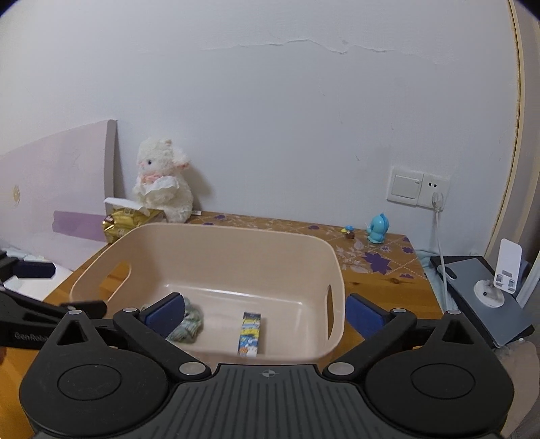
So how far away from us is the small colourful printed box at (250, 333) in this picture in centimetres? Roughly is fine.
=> 31 cm
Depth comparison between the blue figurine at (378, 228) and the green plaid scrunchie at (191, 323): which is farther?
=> The blue figurine
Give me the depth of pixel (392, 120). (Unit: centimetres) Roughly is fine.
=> 50 cm
